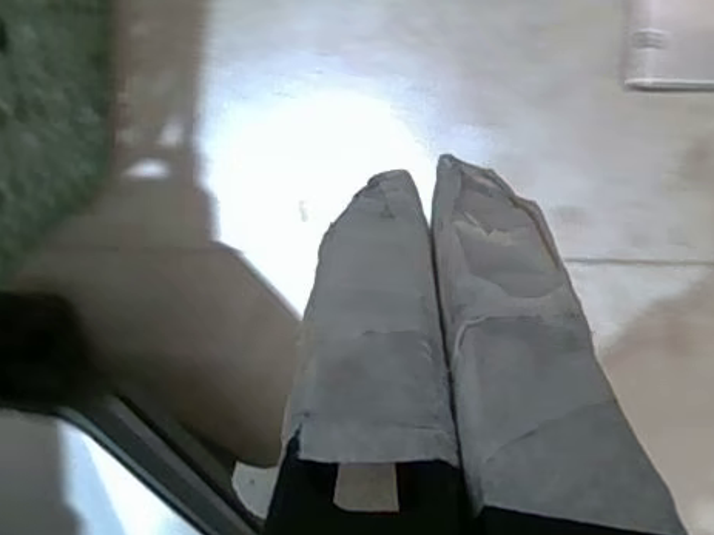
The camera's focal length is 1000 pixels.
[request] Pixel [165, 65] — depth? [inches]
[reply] Along the camera's viewing axis, pixel [165, 65] is 30 inches out.
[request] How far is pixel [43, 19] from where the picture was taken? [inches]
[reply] Pixel [43, 19] sits 23 inches from the camera.
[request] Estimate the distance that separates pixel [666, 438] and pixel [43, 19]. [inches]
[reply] Going straight from pixel [666, 438] to pixel [43, 19] covers 21 inches.
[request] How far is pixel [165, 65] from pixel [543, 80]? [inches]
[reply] The distance from pixel [165, 65] to pixel [543, 80] is 11 inches.
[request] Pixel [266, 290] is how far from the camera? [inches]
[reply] From the viewpoint of this photo, pixel [266, 290] is 31 inches away.
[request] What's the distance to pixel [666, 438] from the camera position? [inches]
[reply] The distance from the camera to pixel [666, 438] comes out to 30 inches.
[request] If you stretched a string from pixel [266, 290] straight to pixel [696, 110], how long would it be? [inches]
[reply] The 3D distance between pixel [266, 290] and pixel [696, 110] comes to 14 inches.
